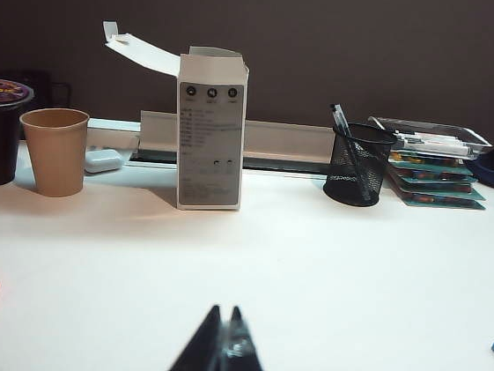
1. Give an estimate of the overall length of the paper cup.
11.0 centimeters
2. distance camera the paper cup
46.7 centimeters
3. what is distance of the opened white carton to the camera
46.4 centimeters
